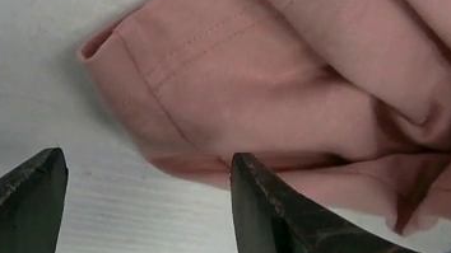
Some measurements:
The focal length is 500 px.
fingertip plane to the pink cloth at pixel (379, 37) ... 33 millimeters.
TCP lateral offset to the pink cloth at pixel (379, 37) ... Right: 72 millimeters.
